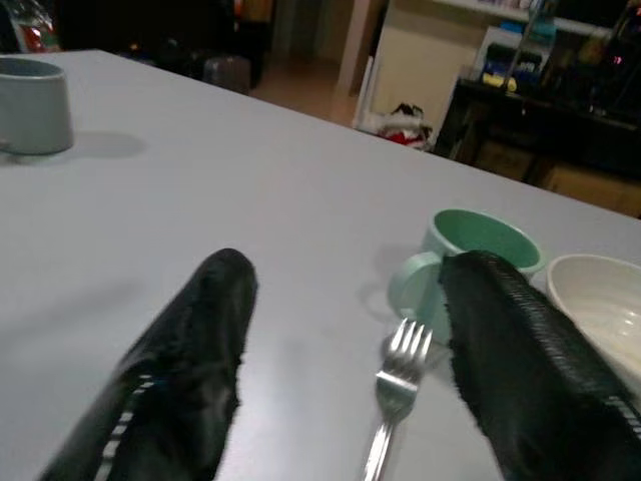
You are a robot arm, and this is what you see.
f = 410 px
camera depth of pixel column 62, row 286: 27 cm.
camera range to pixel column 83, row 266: 29 cm.
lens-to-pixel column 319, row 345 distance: 27 cm.
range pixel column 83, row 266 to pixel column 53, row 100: 22 cm.
